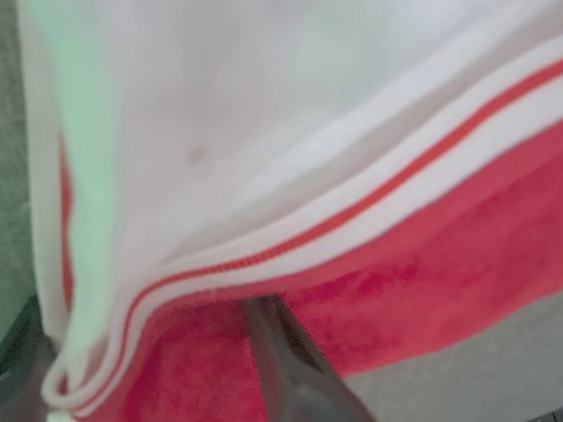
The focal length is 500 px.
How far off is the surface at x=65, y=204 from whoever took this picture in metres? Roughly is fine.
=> 0.07 m
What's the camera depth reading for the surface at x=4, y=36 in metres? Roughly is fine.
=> 0.06 m
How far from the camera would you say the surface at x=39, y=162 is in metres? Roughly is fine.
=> 0.07 m
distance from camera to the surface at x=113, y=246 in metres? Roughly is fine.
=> 0.08 m
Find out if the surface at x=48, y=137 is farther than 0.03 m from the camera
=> yep
